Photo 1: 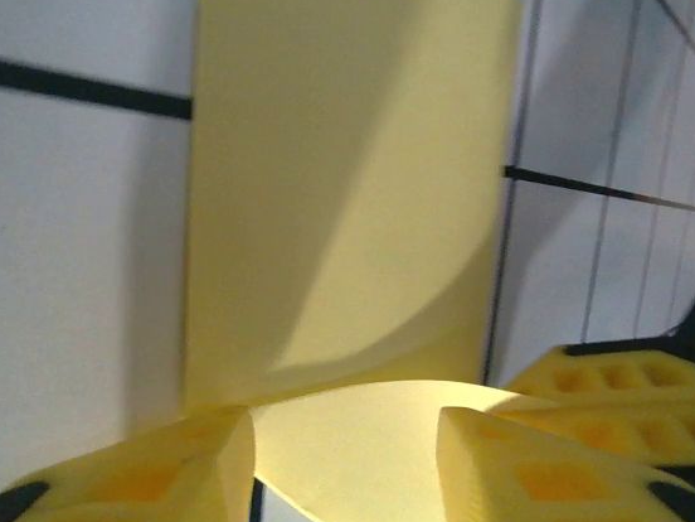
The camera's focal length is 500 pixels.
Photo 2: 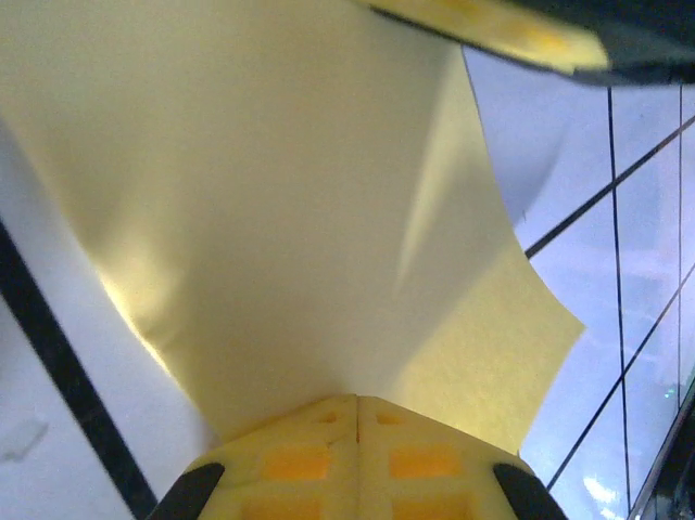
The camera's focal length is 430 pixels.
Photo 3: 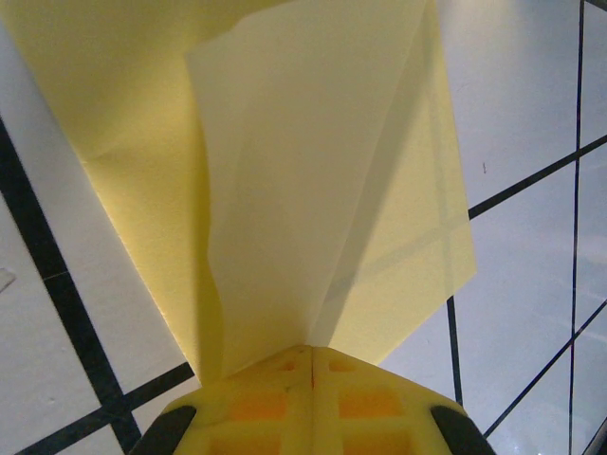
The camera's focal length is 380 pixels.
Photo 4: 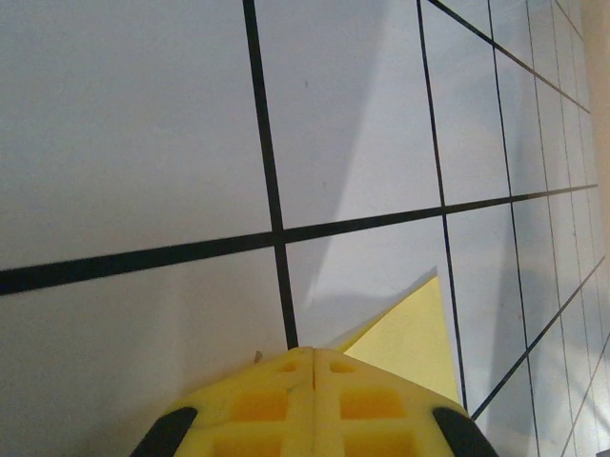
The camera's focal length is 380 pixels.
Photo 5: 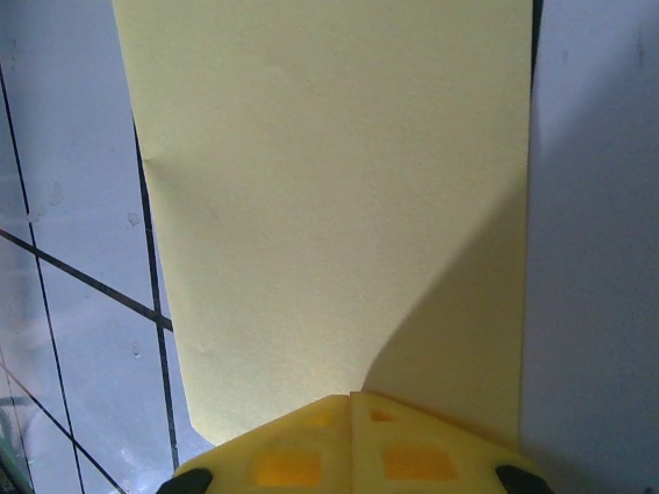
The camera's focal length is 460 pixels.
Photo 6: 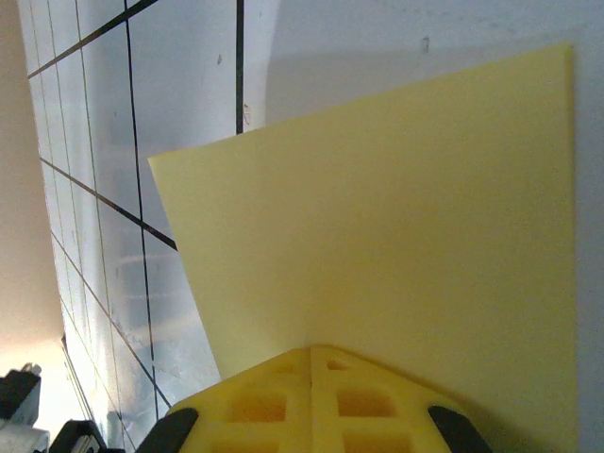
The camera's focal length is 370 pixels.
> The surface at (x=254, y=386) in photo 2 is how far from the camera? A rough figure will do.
8 cm.
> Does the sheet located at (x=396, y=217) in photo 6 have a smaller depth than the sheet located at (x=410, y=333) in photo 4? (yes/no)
Yes.
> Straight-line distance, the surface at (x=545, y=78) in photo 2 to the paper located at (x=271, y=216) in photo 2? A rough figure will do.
11 cm.
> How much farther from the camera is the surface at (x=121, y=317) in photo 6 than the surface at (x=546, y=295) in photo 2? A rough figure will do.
11 cm.
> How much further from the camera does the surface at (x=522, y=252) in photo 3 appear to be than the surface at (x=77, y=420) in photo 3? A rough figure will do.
9 cm.
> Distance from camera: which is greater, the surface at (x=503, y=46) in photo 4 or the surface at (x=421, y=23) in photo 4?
The surface at (x=503, y=46) in photo 4.
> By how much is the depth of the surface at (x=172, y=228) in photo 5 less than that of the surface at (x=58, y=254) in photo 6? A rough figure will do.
36 cm.
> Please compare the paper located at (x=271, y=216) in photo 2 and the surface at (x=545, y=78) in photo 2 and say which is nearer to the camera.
The paper located at (x=271, y=216) in photo 2.
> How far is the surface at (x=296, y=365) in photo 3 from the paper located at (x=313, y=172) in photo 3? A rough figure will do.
4 cm.
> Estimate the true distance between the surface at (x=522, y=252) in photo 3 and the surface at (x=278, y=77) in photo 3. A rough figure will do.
13 cm.
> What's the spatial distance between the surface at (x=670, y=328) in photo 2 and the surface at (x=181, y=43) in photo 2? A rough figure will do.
31 cm.
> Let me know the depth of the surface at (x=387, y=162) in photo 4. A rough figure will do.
14 cm.
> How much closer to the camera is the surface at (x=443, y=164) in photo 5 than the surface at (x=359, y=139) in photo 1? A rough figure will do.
4 cm.
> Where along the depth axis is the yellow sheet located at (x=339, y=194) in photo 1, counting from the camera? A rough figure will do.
11 cm.
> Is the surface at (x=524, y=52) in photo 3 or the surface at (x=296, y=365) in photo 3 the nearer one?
The surface at (x=296, y=365) in photo 3.
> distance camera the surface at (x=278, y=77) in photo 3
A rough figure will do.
8 cm.
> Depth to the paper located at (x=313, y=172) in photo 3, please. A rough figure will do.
9 cm.
